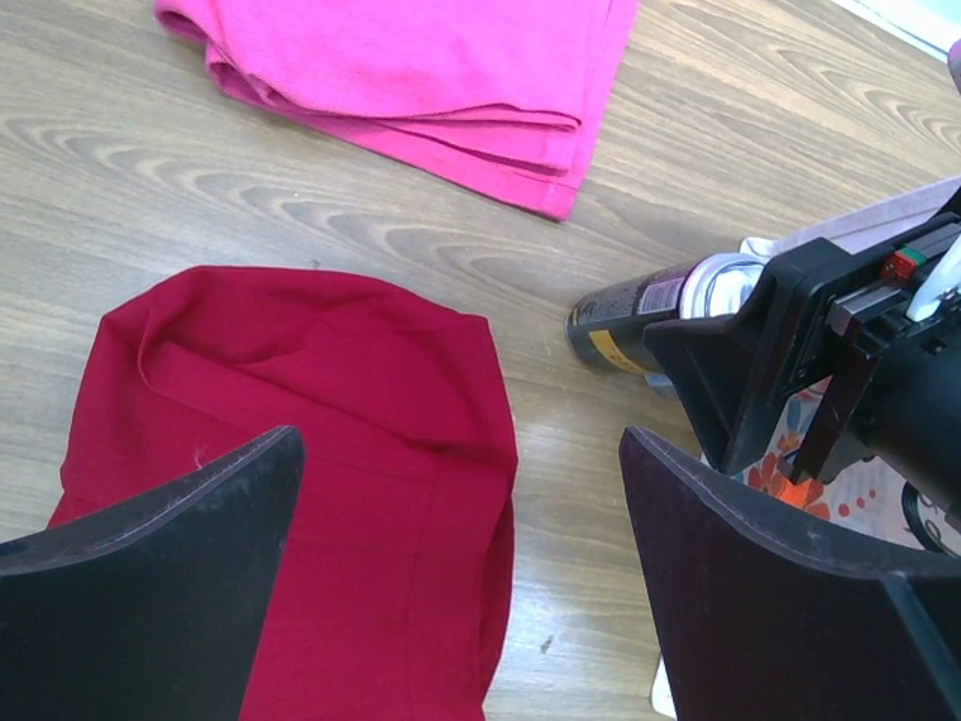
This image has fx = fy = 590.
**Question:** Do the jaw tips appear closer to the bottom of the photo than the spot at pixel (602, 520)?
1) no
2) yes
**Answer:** 1) no

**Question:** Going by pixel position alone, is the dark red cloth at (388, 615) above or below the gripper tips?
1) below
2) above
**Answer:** 1) below

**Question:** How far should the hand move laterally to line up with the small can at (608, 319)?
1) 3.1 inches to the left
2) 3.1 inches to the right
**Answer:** 2) 3.1 inches to the right

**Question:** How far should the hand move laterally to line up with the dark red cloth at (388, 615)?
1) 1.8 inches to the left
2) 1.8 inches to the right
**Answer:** 1) 1.8 inches to the left

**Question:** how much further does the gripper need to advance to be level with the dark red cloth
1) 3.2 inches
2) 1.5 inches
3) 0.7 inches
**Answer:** 3) 0.7 inches

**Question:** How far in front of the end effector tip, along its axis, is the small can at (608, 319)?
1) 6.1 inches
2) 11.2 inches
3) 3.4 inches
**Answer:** 1) 6.1 inches

